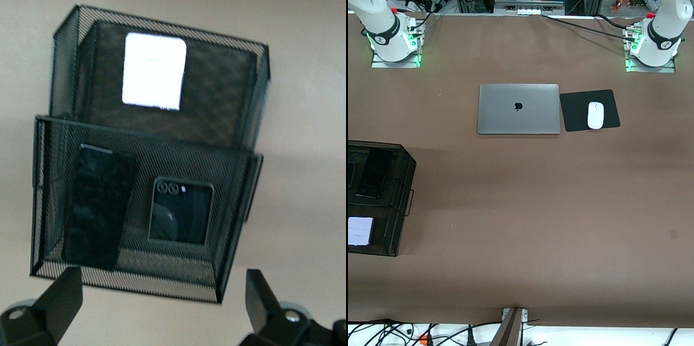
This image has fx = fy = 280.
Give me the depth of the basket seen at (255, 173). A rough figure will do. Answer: About 13 in from the camera.
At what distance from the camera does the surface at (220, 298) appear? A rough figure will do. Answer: Close to 14 in.
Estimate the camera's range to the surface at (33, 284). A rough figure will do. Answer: 21 in, roughly.
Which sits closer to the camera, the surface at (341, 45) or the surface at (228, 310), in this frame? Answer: The surface at (341, 45) is closest.
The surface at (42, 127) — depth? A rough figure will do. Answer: Estimated at 13 in.
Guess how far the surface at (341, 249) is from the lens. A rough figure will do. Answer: That's 20 in.
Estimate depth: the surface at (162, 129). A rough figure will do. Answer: Roughly 18 in.
